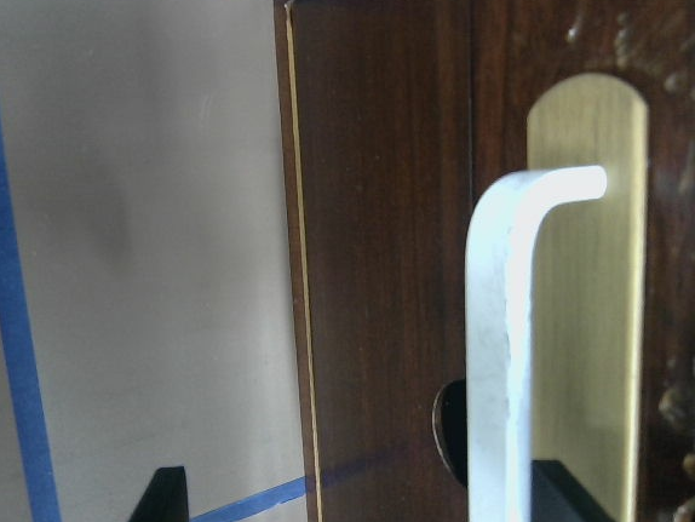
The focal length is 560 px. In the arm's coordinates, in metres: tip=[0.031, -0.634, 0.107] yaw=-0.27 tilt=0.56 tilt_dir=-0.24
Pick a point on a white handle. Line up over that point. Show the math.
White handle: pixel (510, 212)
Where the gripper would land: (209, 383)
Gap right in the picture ≈ 0.009 m
Gap up in the picture ≈ 0.074 m
Picture right, in the arm's axes = (cos(yaw), sin(yaw)) = (cos(-0.27), sin(-0.27)) = (0.964, -0.267)
Picture up, in the arm's axes = (-sin(yaw), cos(yaw)) = (0.267, 0.964)
Move = gap right × picture right + gap up × picture up = 0.009 × (0.964, -0.267) + 0.074 × (0.267, 0.964) = (0.028, 0.069) m
New position = tip + move = (0.031, -0.634) + (0.028, 0.069) = (0.059, -0.565) m
Distance to move = √(0.028² + 0.069²) = 0.074 m
Lined up before moving (within 0.02 m)? 0.074 ≥ 0.02, so no
